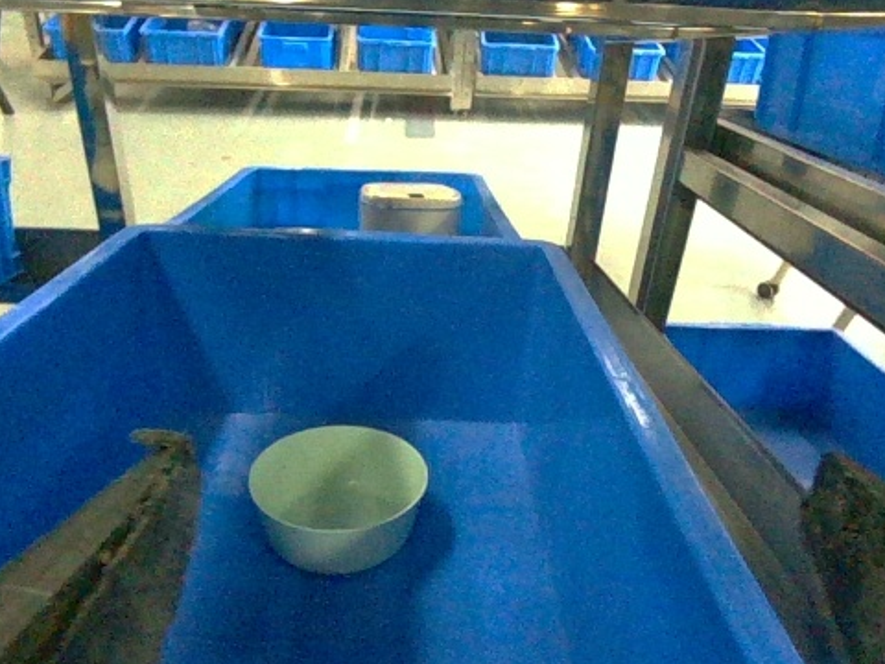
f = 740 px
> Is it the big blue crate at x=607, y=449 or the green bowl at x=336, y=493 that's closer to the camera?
That would be the big blue crate.
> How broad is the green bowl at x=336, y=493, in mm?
My estimate is 112 millimeters.
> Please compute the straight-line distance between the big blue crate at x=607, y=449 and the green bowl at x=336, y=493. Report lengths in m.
Straight line: 0.237 meters.
